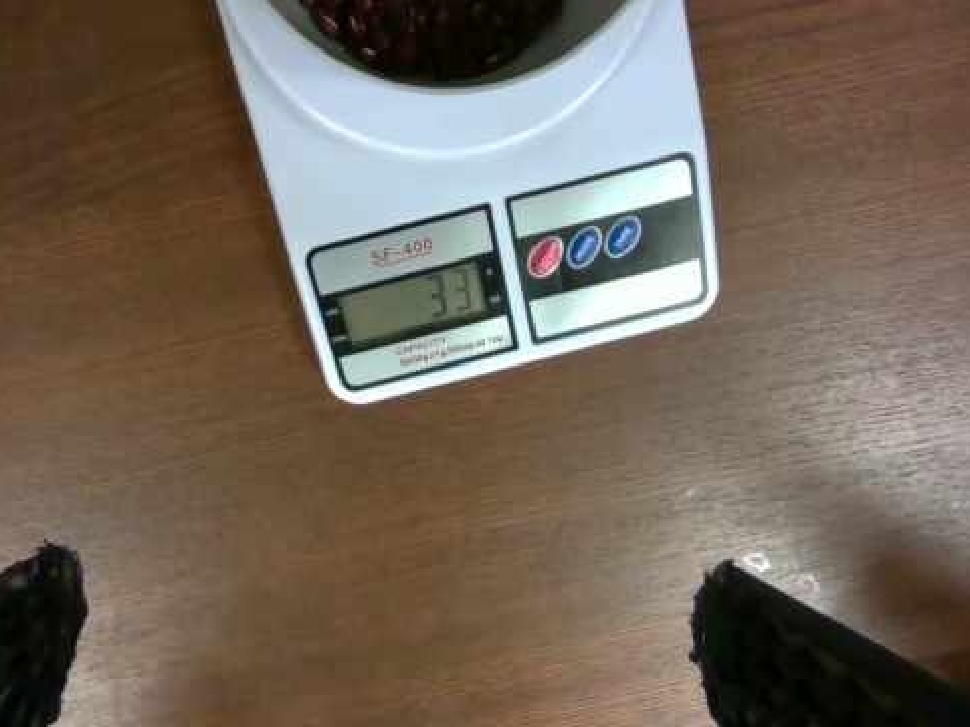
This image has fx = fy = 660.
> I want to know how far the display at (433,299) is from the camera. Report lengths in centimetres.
24.2
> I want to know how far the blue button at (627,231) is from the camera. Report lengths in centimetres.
23.8
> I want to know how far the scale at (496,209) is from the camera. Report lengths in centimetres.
23.3
